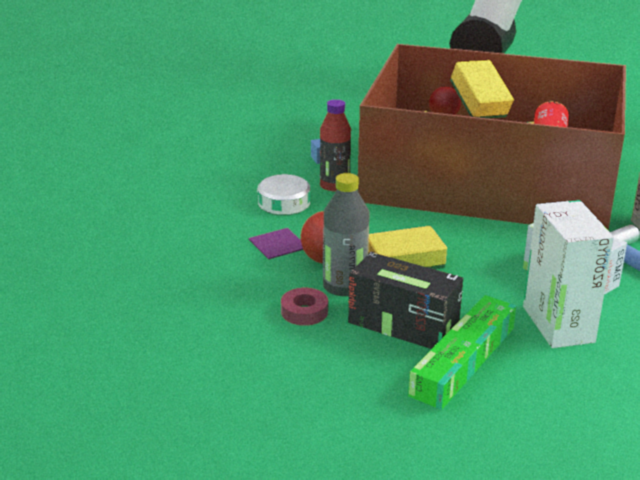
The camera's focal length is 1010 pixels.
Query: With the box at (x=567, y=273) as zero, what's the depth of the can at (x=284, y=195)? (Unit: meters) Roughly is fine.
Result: About 0.3 meters further away.
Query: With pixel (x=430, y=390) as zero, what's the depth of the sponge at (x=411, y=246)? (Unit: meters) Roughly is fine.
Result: About 0.3 meters further away.
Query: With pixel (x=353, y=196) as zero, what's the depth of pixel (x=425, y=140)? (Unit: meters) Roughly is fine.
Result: About 0.2 meters further away.
